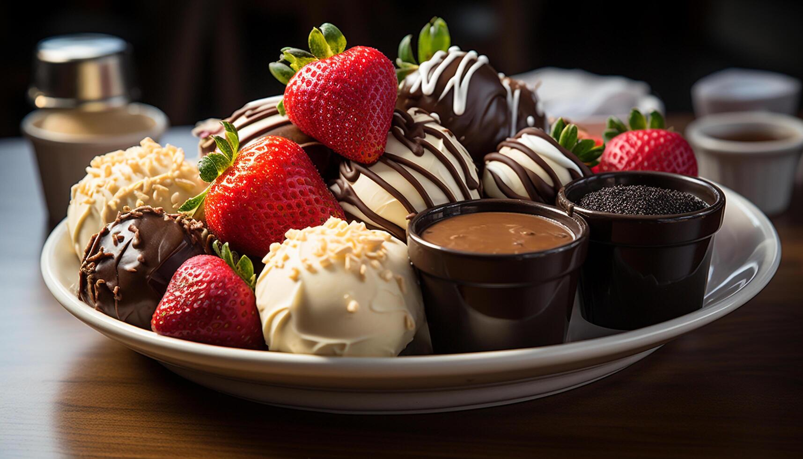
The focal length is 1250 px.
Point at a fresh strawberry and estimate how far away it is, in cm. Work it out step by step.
Position in the image: (260, 192)
Edge pixels: (188, 200), (335, 200)
Apparent span = 335 − 188 = 147 px
True span ≈ 5.6 cm
Depth = focal length × true span ÷ apparent span = 1250 × 5.6 ÷ 147 = 47.6 cm
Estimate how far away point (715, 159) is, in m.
0.65
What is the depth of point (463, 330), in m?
0.43
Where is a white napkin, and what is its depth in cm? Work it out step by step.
Position in the image: (588, 94)
Edge pixels: (513, 76), (662, 104)
Apparent span = √((662 − 513)² + (104 − 76)²) = 152 px
True span ≈ 9.4 cm
Depth = focal length × true span ÷ apparent span = 1250 × 9.4 ÷ 152 = 77.3 cm
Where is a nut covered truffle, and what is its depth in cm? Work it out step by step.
Position in the image: (339, 292)
Edge pixels: (257, 286), (421, 299)
Apparent span = √((421 − 257)² + (299 − 286)²) = 165 px
True span ≈ 5.6 cm
Depth = focal length × true span ÷ apparent span = 1250 × 5.6 ÷ 165 = 42.4 cm
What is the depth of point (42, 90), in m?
0.71
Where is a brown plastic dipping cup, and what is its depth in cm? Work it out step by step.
Position in the image: (497, 283)
Edge pixels: (422, 285), (576, 281)
Apparent span = √((576 − 422)² + (285 − 281)²) = 154 px
True span ≈ 5.2 cm
Depth = focal length × true span ÷ apparent span = 1250 × 5.2 ÷ 154 = 42.2 cm
